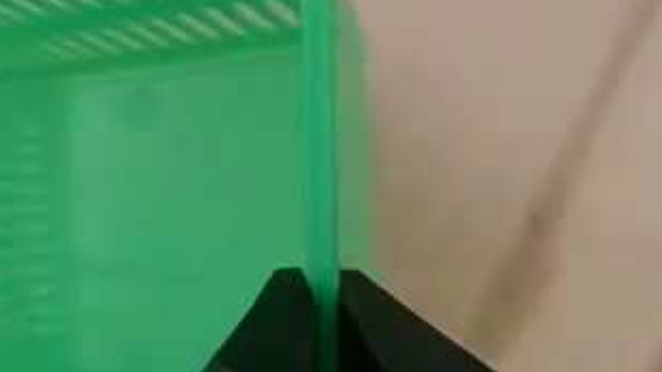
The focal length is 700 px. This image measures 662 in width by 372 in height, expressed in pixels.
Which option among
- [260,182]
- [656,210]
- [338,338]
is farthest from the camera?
[656,210]

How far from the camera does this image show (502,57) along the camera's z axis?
0.668 ft

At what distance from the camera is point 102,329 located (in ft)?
0.616

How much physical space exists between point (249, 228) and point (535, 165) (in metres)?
0.083

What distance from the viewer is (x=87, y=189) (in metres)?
0.190

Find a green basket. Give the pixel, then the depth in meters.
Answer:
(42, 176), 0.192 meters

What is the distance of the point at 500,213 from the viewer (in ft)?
0.666

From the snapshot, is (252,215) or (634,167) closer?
(252,215)

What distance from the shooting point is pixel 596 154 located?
20.1 cm

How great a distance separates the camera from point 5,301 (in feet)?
0.618

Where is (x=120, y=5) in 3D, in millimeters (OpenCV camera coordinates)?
(-45, -39, 146)

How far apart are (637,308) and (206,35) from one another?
0.450ft

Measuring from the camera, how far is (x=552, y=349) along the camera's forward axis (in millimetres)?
202

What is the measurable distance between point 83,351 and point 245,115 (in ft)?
0.264

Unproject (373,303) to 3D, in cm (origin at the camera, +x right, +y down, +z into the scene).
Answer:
(0.5, 1.5, 9.0)

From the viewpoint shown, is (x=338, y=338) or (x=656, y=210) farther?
(x=656, y=210)

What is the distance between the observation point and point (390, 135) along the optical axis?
0.674 feet

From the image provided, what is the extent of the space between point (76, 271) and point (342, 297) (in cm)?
12.1
